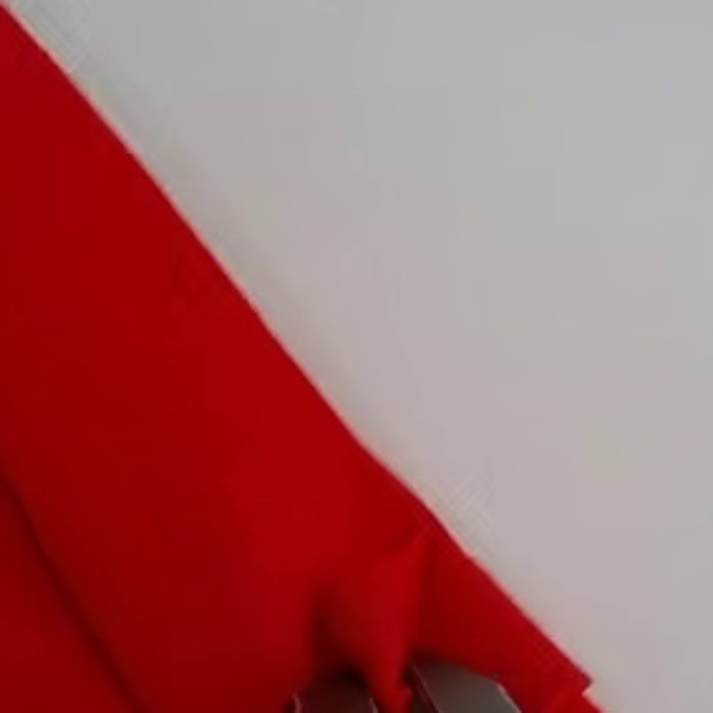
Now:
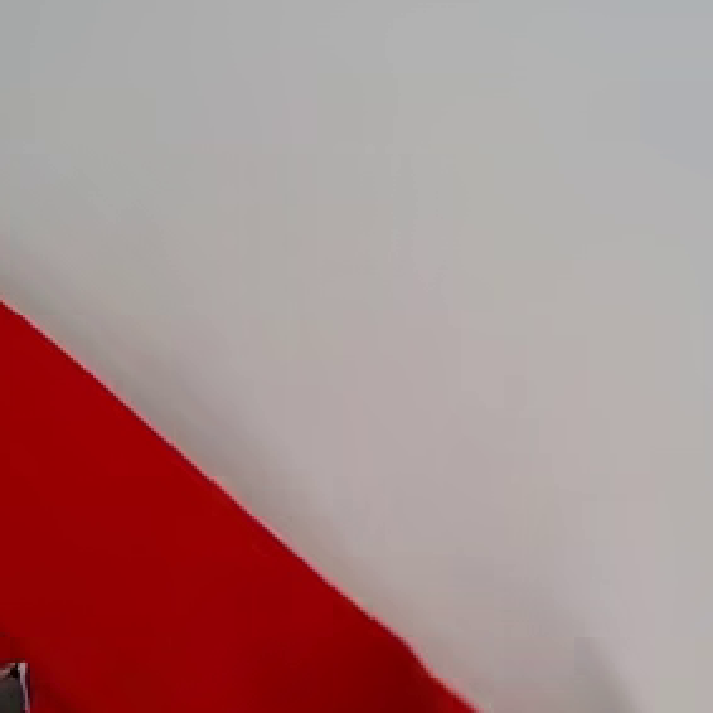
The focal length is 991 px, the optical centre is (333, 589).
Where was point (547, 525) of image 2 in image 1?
[571, 409]
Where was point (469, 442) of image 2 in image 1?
[498, 309]
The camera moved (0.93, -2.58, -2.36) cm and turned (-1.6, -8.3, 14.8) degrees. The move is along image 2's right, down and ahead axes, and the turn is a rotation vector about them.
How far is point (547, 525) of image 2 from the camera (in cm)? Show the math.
In image 1: (571, 409)
Lens distortion: small
Without the rotation = (571, 409) rotated by (1.6, 8.3, -14.8) degrees = (668, 295)
Shift in y = 295 - 525 = -230 px
Pixels from centre = 295 - 589 = -294 px
Depth = (focal length · move down - pixels from centre · move ahead) / shift = (991 · (-2.58) - (-294) · (-2.36)) / (-230) = (-2556.78 - 693.84) / (-230) = -3250.62 / (-230) = 14.1 cm
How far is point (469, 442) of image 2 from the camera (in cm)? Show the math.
In image 1: (498, 309)
Lens distortion: small
Without the rotation = (498, 309) rotated by (1.6, 8.3, -14.8) degrees = (566, 217)
Shift in y = 217 - 442 = -225 px
Pixels from centre = 217 - 589 = -372 px
Depth = (focal length · move down - pixels from centre · move ahead) / shift = (991 · (-2.58) - (-372) · (-2.36)) / (-225) = (-2556.78 - 877.92) / (-225) = -3434.7 / (-225) = 15.3 cm
